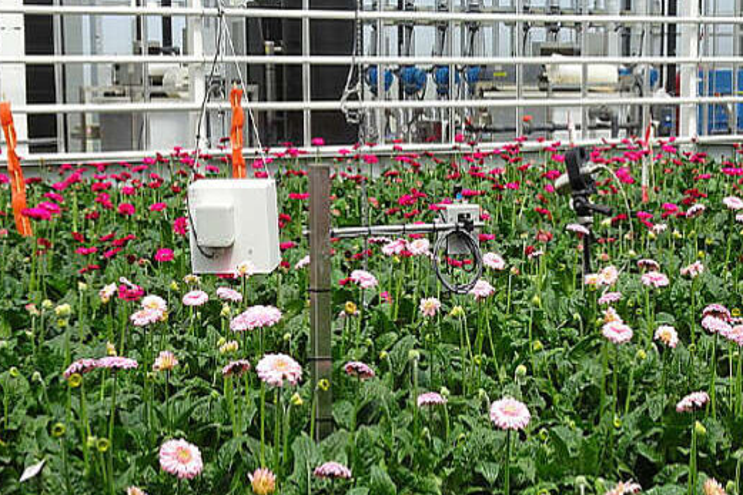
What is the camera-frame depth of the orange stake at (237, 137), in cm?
340.4
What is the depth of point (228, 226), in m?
2.799
